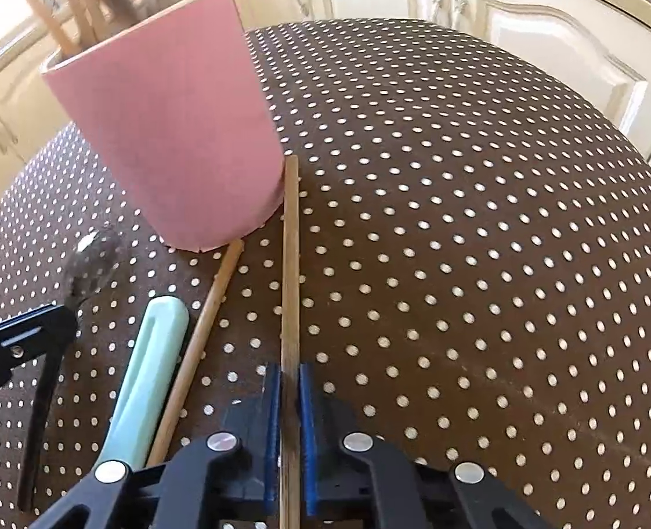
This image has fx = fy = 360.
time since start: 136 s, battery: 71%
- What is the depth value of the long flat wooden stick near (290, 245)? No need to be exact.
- Around 16cm.
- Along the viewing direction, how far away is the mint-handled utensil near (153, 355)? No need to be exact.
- Around 14cm.
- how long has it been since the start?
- it's been 136 seconds since the start.
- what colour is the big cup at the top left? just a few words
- soft pink
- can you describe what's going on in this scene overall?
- a black gripper with blue inner pads is around a flat wooden stick above a table covered in brown fabric with white dots. a pink cup with some sticks in it stands nearby, and a mint-handled utensil, a round stick and a dark spoon lie to the left. pale cabinet doors show in the background.
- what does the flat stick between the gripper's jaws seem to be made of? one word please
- wood
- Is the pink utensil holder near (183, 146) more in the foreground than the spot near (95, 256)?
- Yep.
